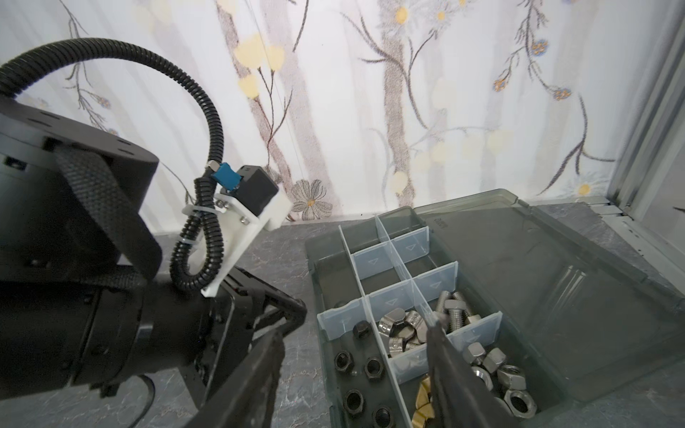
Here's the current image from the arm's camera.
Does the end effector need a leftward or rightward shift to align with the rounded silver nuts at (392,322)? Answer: It's right for the rounded silver nuts at (392,322).
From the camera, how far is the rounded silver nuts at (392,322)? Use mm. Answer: Roughly 303 mm.
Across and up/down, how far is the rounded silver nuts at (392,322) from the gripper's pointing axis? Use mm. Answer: The gripper should go 55 mm to the right and 172 mm down.
